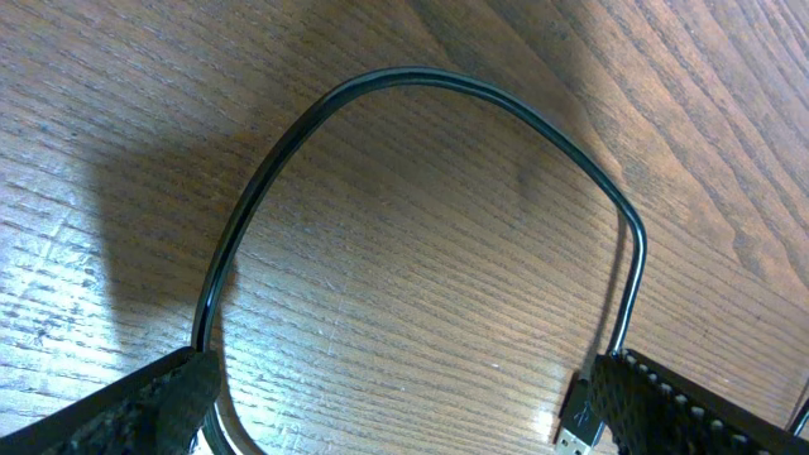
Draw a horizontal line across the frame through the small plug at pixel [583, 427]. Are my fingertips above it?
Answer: yes
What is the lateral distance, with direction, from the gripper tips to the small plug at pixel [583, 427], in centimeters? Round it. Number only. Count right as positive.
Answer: 7
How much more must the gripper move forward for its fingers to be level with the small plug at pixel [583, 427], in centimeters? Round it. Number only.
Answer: 4
